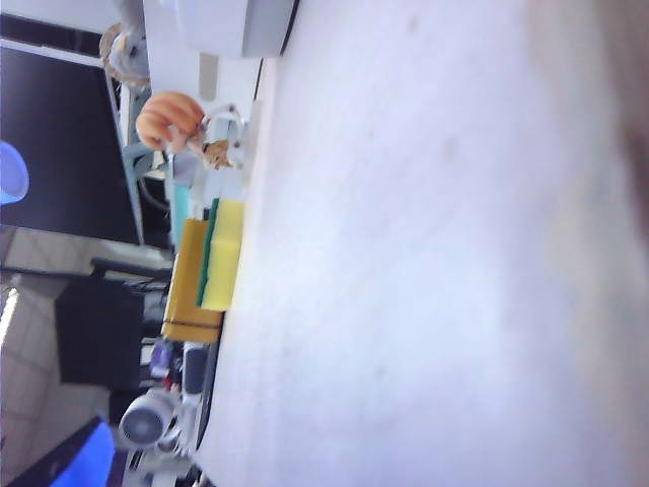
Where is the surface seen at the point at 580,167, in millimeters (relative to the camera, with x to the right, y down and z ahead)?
(13, -4, 25)

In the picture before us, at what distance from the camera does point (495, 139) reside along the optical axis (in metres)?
0.033

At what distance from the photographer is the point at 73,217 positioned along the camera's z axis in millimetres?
919

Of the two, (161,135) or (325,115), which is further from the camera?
(161,135)

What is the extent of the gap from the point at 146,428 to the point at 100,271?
0.961 metres

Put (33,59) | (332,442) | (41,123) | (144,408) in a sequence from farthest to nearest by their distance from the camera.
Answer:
(144,408), (41,123), (33,59), (332,442)

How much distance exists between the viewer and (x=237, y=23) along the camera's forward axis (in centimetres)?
20.3

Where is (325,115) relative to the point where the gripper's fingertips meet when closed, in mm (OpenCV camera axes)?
(8, -65, 5)

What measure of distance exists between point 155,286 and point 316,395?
61.64 inches

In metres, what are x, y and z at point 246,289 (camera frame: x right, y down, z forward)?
(-0.047, 0.027, 0.262)

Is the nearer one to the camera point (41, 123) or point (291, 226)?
point (291, 226)

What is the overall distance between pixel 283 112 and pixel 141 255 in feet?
6.292

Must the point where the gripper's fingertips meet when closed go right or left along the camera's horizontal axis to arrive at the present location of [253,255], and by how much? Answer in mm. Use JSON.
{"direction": "left", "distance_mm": 32}

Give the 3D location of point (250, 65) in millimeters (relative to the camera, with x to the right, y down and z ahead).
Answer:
(-90, -200, 525)

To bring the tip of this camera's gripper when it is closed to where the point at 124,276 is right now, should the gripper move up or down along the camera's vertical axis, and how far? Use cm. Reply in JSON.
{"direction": "down", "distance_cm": 7.4}

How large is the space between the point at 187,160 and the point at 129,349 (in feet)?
5.154

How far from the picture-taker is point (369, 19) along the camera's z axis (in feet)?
0.243

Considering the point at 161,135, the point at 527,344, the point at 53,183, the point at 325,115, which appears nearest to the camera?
the point at 527,344

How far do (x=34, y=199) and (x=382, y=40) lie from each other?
3.173ft

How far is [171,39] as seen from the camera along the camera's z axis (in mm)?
493

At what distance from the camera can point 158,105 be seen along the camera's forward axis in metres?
0.378

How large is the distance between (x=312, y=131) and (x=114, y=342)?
206.9 cm

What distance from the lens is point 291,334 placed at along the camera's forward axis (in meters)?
0.104

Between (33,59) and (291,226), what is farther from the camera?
(33,59)

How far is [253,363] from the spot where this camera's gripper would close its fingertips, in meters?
0.076

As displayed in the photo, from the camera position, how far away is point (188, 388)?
1.085m

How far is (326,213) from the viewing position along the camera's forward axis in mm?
86
